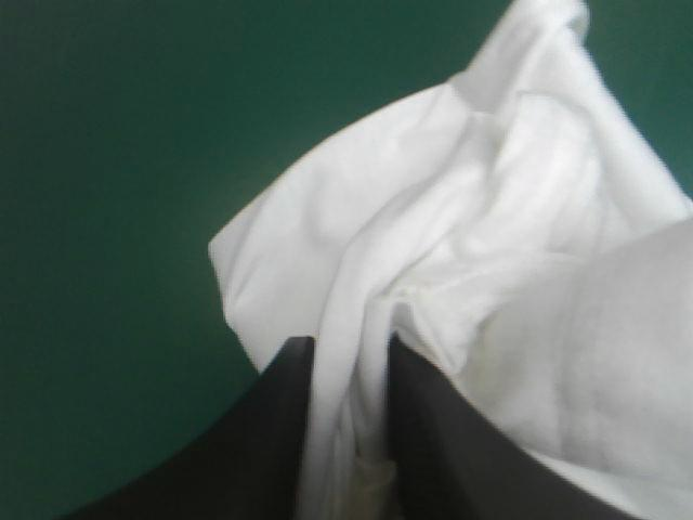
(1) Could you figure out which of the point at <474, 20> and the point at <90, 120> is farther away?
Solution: the point at <90, 120>
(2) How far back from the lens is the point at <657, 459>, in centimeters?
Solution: 10.5 centimeters
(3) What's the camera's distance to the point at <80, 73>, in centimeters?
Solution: 27.5 centimeters
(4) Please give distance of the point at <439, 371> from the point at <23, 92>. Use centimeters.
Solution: 28.0 centimeters
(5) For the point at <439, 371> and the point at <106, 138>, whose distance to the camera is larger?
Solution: the point at <106, 138>
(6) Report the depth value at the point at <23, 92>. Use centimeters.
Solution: 28.5 centimeters
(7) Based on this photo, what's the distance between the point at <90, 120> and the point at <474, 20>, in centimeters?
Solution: 18.6 centimeters
